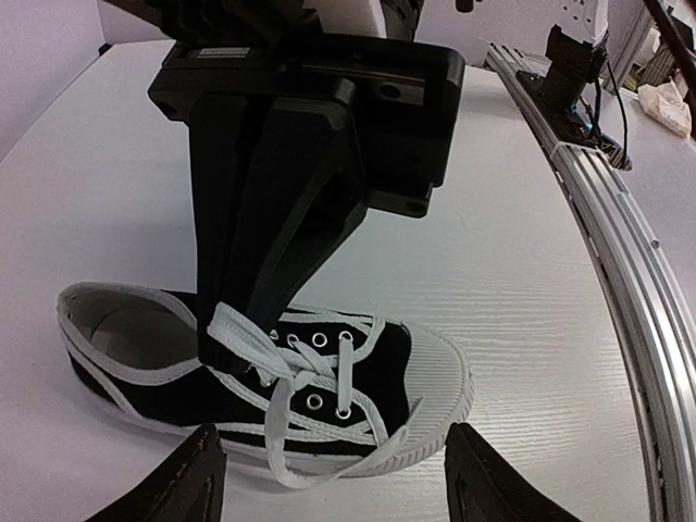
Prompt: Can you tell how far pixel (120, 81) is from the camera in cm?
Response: 44.2 centimeters

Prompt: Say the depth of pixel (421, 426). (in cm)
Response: 18.3 centimeters

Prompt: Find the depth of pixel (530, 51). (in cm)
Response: 58.6 centimeters

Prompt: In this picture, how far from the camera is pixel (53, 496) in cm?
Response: 15.6 centimeters

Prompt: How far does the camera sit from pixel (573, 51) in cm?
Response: 38.4 centimeters

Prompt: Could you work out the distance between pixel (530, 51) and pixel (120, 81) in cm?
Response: 72.9 centimeters

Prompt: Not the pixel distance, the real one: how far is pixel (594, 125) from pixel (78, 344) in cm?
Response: 64.1 centimeters

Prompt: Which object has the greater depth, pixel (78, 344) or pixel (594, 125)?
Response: pixel (594, 125)

